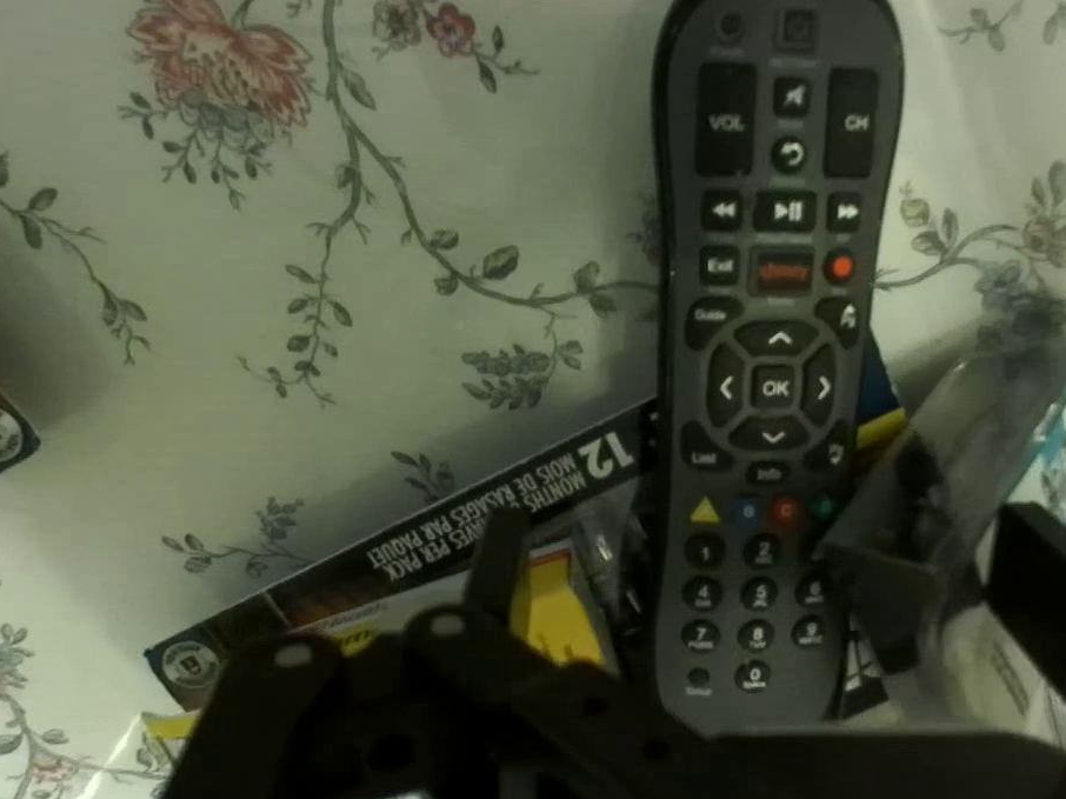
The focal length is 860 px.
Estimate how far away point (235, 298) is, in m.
0.210
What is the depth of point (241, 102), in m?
0.193
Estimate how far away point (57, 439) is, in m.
0.220
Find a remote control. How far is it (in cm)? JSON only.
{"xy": [778, 68], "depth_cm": 17.1}
